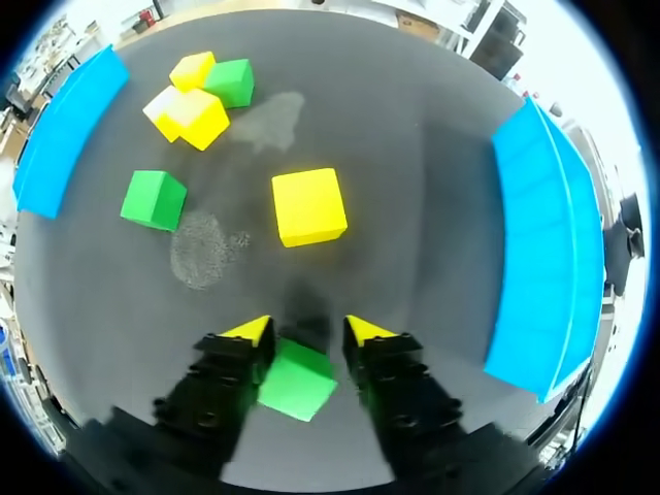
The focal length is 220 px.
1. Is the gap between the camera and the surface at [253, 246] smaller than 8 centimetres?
No
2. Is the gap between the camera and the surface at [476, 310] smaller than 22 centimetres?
Yes
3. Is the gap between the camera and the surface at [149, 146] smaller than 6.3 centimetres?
No
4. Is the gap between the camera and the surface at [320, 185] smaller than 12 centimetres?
Yes
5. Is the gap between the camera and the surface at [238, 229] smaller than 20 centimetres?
Yes
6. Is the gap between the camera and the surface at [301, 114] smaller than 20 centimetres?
Yes
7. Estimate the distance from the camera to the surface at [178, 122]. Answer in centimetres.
About 10.2 centimetres
